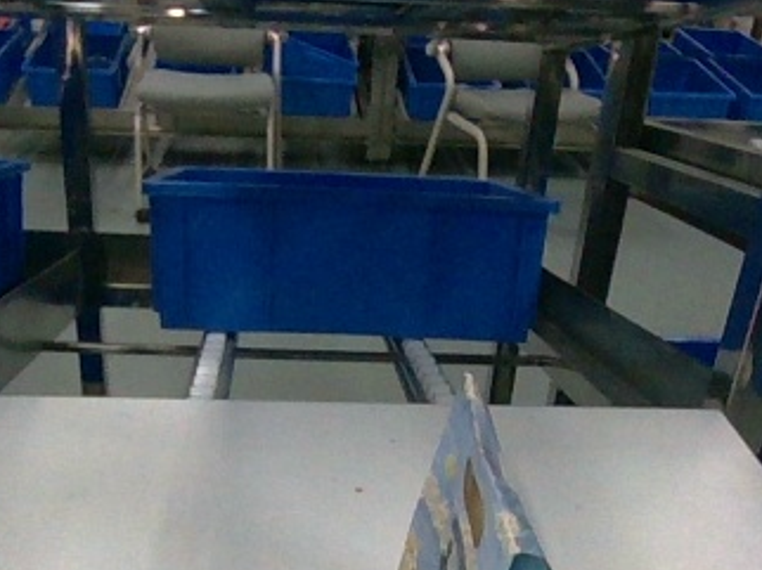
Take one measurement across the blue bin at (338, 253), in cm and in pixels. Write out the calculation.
True size ≈ 43.9 cm
Edge pixels: (152, 246), (540, 261)
Size in pixels = √((540 − 152)² + (261 − 246)²) = 388 px
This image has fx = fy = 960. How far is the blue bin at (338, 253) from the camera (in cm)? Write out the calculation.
Distance = focal length × true size / size in pixels = 960 × 43.9 / 388 = 108.6 cm
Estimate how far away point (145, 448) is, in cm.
62.2
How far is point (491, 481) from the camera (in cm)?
33.5
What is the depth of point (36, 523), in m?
0.55
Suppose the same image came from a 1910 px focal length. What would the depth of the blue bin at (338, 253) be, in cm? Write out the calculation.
Distance = focal length × true size / size in pixels = 1910 × 43.9 / 388 = 216.1 cm
